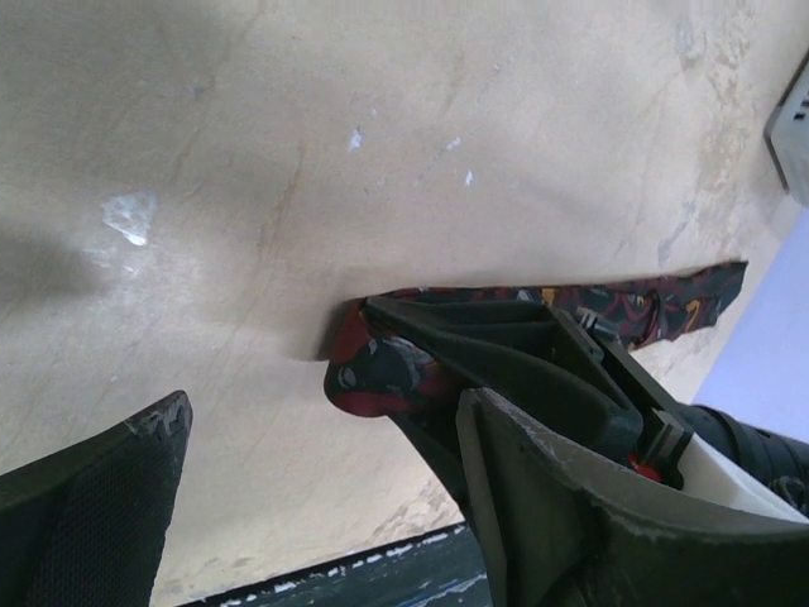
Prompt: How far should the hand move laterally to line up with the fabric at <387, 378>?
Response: Should be 1.7cm right.

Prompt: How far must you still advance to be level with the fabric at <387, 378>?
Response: Looks like 4.2cm.

